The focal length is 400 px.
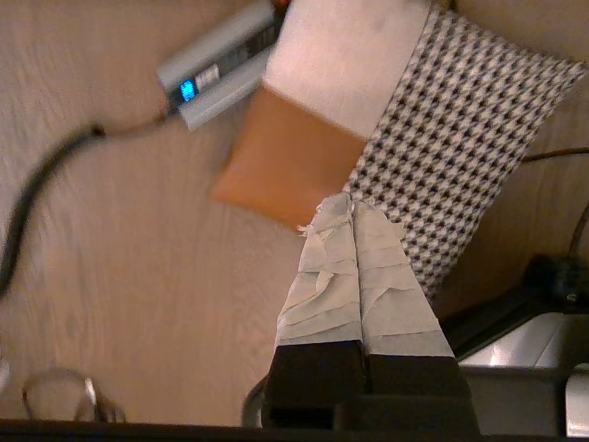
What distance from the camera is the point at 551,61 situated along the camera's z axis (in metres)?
0.55

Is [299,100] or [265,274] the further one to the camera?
[265,274]

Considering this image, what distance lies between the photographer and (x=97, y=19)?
682mm

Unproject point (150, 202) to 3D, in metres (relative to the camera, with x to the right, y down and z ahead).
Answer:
(-0.269, -0.034, 0.760)

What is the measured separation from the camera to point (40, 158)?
0.77m

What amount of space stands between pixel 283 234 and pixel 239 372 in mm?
330

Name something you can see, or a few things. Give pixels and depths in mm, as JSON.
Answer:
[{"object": "power brick", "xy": [217, 68], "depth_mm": 625}]

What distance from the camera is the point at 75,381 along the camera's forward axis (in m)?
0.90

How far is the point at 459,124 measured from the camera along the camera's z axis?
0.54 meters

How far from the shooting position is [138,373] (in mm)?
876

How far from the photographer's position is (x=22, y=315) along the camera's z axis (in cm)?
86.6

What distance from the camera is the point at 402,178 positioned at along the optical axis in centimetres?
55.6

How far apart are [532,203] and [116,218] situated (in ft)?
2.49

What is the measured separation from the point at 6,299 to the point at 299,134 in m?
0.74

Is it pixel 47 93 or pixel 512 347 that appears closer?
pixel 512 347

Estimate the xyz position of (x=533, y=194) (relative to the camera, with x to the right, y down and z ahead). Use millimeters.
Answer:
(408, -45, 665)

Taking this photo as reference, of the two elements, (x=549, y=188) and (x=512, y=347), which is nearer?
(x=512, y=347)

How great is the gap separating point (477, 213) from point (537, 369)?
0.23 meters
